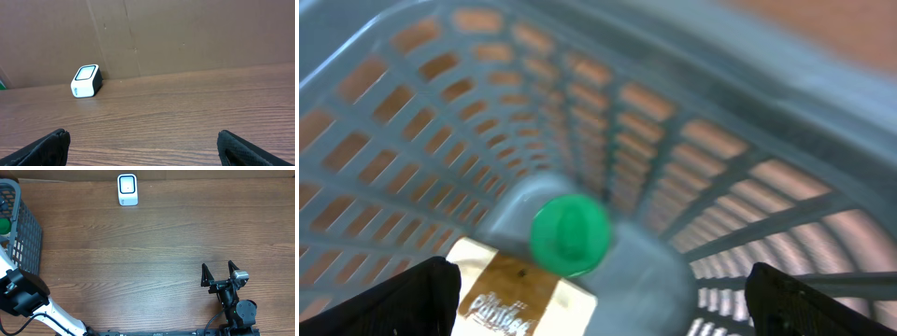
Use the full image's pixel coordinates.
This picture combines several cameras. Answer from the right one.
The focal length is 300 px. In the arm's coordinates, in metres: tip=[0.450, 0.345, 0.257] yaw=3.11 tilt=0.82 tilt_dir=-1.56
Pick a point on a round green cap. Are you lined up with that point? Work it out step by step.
Round green cap: at (570, 232)
Spot straight below the gripper: (606, 282)
Offset right in the image: about -0.029 m
Offset up in the image: about 0.037 m
Image right, in the arm's axes = (cos(yaw), sin(yaw)) = (cos(3.11), sin(3.11)) = (-1.000, 0.032)
Image up, in the arm's axes = (-sin(yaw), cos(yaw)) = (-0.032, -1.000)
Move = offset right * image right + offset up * image up = -0.029 * (-1.000, 0.032) + 0.037 * (-0.032, -1.000) = (0.028, -0.038) m
Target = tip + move = (0.450, 0.345) + (0.028, -0.038) = (0.478, 0.307) m
Distance to move = sqrt(0.028^2 + (-0.038)^2) = 0.047 m
Lined up (within 0.02 m)? 0.047 >= 0.02, so no
